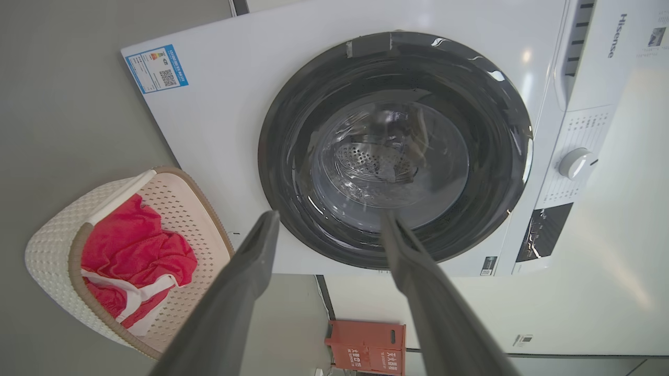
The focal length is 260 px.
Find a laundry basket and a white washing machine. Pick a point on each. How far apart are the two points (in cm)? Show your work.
Laundry basket: pixel (168, 189), depth: about 47.7 cm
White washing machine: pixel (347, 108), depth: about 46.8 cm
Difference in the image plane: about 36.5 cm
Depth difference = 47.7 - 46.8 = 0.9 cm
Straight-line distance = sqrt(difference in the image plane^2 + depth difference^2) = sqrt(36.5^2 + 0.9^2) = 36.5 cm
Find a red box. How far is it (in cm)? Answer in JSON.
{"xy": [368, 345], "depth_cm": 203.6}
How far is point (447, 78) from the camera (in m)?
0.387
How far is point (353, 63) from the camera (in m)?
0.395
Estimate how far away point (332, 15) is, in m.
0.387
